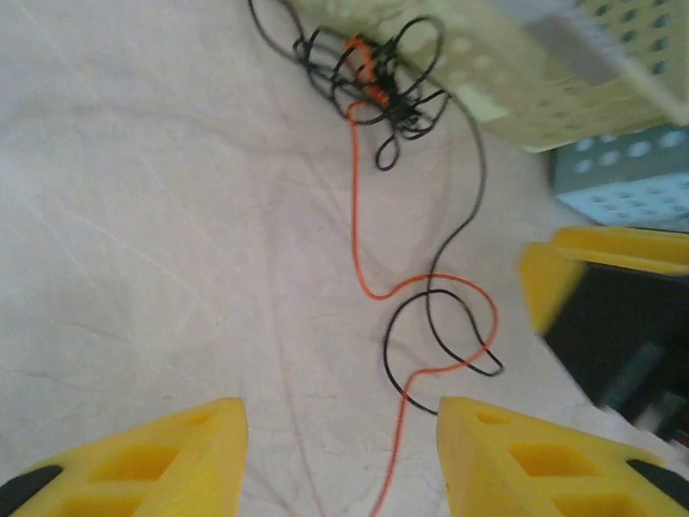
From where the picture was taken, the point at x=561, y=45 is about 0.159 m away.
By my estimate, the point at x=593, y=137 is 0.250 m from the camera.
The distance of the point at x=561, y=45 from the point at x=134, y=52 is about 0.159 m.
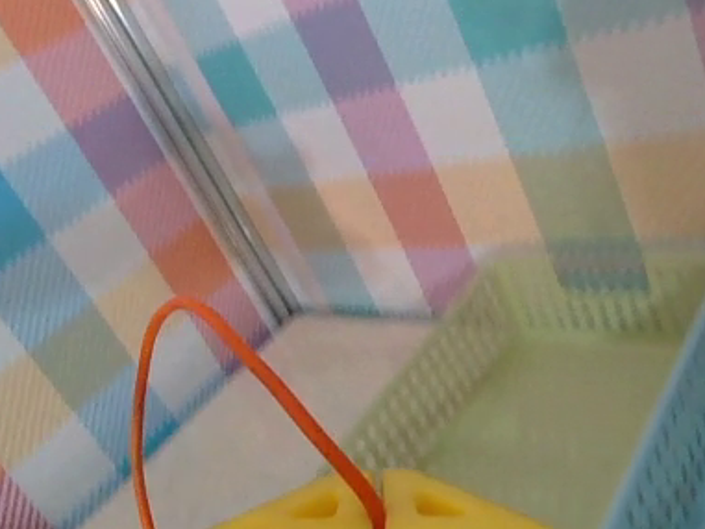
From where the picture was taken, the point at x=402, y=295 is about 0.831 m away.
By my estimate, the point at x=395, y=280 is 0.824 m from the camera.
The distance of the point at x=309, y=10 from the point at x=430, y=208 is about 0.220 m.
